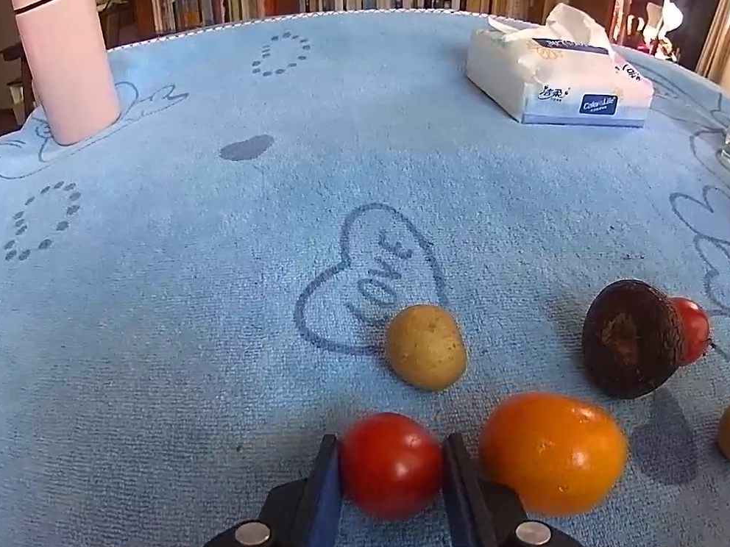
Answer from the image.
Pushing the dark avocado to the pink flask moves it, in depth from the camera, farther
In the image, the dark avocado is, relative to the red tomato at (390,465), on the right.
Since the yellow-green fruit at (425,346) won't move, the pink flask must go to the right in the image to meet it.
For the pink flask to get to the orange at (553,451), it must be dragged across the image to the right.
